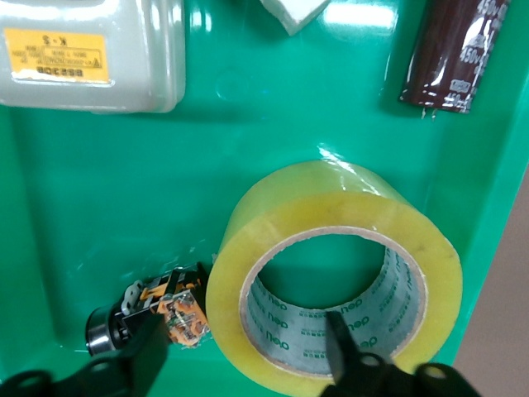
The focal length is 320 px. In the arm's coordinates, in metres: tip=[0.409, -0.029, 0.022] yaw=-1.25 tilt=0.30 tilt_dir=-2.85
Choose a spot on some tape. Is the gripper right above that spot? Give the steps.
Tape: at (401, 318)
Spot straight below the gripper: (247, 323)
Offset right in the image ≈ 0.075 m
Offset up in the image ≈ 0.008 m
Image right, in the arm's axes = (cos(yaw), sin(yaw)) = (cos(-1.25), sin(-1.25)) = (0.315, -0.949)
Image up, in the arm's axes = (-sin(yaw), cos(yaw)) = (0.949, 0.315)
Move = offset right × image right + offset up × image up = 0.075 × (0.315, -0.949) + 0.008 × (0.949, 0.315) = (0.031, -0.069) m
Goal = tip + move = (0.409, -0.029) + (0.031, -0.069) = (0.440, -0.098) m
Distance to move = √(0.031² + (-0.069)²) = 0.076 m
Lined up (within 0.02 m)? 0.076 ≥ 0.02, so no
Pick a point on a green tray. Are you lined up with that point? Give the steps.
Green tray: at (112, 198)
Spot straight below the gripper: (247, 323)
Offset right in the image ≈ -0.071 m
Offset up in the image ≈ 0.058 m
Image right, in the arm's axes = (cos(yaw), sin(yaw)) = (cos(-1.25), sin(-1.25)) = (0.315, -0.949)
Image up, in the arm's axes = (-sin(yaw), cos(yaw)) = (0.949, 0.315)
Move = offset right × image right + offset up × image up = -0.071 × (0.315, -0.949) + 0.058 × (0.949, 0.315) = (0.033, 0.086) m
Goal = tip + move = (0.409, -0.029) + (0.033, 0.086) = (0.442, 0.057) m
Distance to move = √(0.033² + 0.086²) = 0.092 m
Lined up (within 0.02 m)? 0.092 ≥ 0.02, so no
